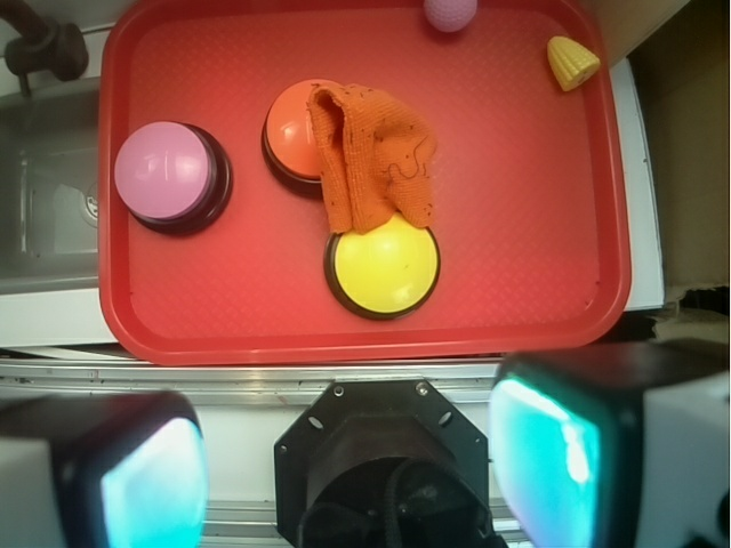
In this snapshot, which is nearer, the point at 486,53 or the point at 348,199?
the point at 348,199

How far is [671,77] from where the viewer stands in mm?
285

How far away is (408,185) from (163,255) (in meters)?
0.192

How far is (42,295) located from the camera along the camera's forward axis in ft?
0.939

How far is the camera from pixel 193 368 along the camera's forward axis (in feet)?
0.930

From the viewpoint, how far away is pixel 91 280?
11.36 inches

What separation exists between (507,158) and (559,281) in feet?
0.348

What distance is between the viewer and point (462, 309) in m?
0.290

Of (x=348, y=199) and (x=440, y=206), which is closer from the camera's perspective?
(x=348, y=199)

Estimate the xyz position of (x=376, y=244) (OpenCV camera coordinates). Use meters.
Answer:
(0.020, -0.023, 0.254)

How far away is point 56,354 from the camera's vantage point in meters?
0.284

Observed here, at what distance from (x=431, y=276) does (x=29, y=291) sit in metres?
0.317

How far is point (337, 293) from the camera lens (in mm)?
276

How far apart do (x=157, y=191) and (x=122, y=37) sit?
0.152 m

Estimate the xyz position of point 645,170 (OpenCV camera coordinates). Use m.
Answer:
(0.259, -0.094, 0.306)

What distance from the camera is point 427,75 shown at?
298mm

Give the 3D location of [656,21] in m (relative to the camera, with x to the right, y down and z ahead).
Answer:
(0.217, -0.182, 0.230)

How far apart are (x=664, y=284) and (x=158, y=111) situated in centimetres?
44.6

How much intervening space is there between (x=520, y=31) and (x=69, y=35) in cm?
37.8

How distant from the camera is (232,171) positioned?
0.949 ft
